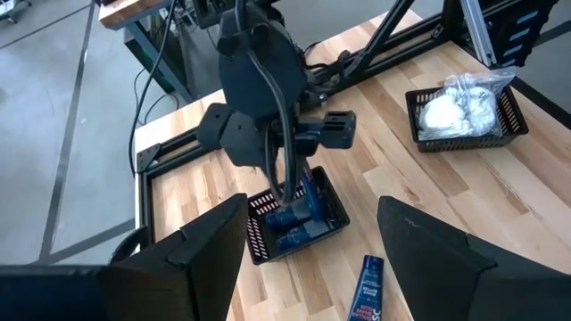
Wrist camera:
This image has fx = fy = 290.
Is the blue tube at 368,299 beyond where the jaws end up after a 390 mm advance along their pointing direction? no
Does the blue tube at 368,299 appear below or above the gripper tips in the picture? below
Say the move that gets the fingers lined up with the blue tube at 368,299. right by 99 mm, then down by 252 mm
